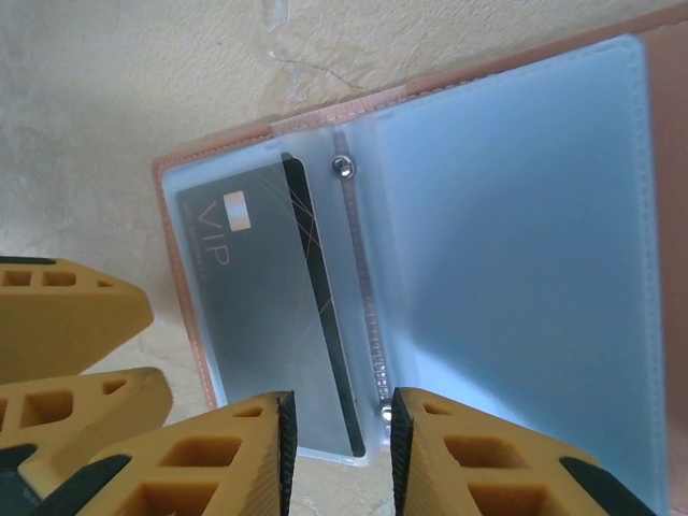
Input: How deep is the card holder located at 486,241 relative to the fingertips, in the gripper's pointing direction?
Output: 0.026 m
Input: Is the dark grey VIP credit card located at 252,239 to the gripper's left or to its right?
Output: left
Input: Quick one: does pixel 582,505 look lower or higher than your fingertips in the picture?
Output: lower
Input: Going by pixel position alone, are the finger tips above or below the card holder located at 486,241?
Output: below
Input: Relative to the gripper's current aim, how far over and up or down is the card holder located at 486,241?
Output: right: 0.034 m / up: 0.029 m
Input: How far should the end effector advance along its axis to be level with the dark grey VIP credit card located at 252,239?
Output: 0.043 m
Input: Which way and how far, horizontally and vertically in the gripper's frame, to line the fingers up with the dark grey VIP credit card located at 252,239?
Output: left: 0.027 m / up: 0.021 m
